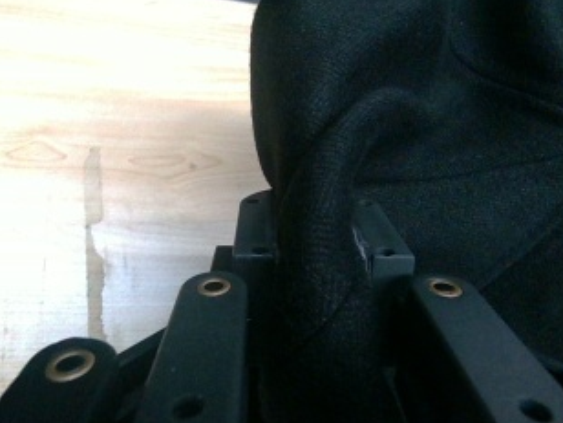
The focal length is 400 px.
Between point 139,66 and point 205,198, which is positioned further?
point 139,66

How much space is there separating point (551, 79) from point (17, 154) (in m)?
0.279

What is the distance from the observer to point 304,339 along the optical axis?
75 mm

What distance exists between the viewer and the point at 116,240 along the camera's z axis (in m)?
0.226

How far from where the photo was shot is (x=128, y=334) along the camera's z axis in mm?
204

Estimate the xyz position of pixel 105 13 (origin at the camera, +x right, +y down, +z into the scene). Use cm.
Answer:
(-14.4, -16.1, 31.8)

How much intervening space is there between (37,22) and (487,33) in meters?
0.301

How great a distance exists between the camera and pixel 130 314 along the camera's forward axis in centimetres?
20.9

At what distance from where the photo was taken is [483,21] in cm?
17.1

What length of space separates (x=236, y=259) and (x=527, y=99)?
6.08 inches

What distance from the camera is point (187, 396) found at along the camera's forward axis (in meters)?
0.050

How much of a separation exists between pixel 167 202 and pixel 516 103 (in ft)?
0.636

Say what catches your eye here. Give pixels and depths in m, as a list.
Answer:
- cap [320, 220]: 0.082 m

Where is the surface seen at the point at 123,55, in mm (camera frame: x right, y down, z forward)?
(-122, -120, 301)

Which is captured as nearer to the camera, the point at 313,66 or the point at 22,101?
the point at 313,66

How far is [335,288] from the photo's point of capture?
7.7cm

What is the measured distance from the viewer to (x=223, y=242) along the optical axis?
0.819 feet

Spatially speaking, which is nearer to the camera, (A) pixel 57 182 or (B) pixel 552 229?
(B) pixel 552 229
